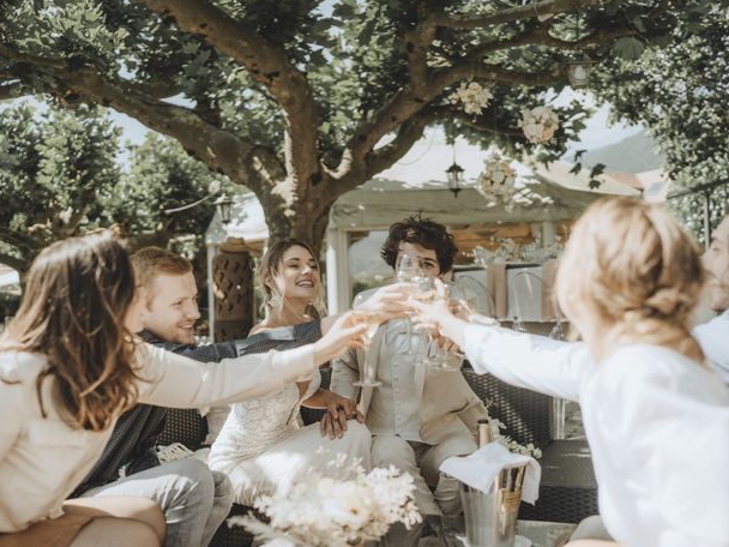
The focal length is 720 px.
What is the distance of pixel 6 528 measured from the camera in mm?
2099

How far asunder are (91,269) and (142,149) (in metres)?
16.9

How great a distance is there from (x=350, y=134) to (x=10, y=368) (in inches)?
267

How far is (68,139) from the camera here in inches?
594

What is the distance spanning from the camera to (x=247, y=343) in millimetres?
3155

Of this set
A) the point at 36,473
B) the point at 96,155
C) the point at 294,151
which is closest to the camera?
the point at 36,473

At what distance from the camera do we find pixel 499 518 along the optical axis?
2393mm

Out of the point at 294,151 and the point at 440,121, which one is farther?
the point at 440,121

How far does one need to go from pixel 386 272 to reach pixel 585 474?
7573 mm

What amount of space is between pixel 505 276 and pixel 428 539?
14.3ft

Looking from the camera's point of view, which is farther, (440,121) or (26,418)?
(440,121)

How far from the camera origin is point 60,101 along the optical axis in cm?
648

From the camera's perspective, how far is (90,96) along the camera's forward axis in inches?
249

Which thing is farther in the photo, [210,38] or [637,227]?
[210,38]

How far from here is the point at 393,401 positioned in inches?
143

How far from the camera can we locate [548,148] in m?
7.84

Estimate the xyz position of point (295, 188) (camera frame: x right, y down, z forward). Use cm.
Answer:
(-60, -74, 628)

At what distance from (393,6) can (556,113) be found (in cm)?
311

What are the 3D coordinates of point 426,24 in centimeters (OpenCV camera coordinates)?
(47, -189, 547)

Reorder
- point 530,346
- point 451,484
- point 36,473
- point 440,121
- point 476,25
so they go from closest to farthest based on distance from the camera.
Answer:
point 36,473, point 530,346, point 451,484, point 476,25, point 440,121

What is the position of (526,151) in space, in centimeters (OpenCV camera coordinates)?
(190, -143, 843)

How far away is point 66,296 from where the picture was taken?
2013mm

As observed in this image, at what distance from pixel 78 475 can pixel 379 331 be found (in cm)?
182
